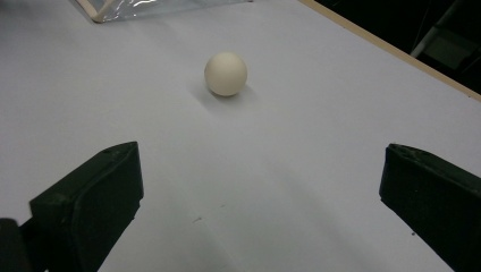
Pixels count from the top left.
The ball is approximately 38 mm in width.
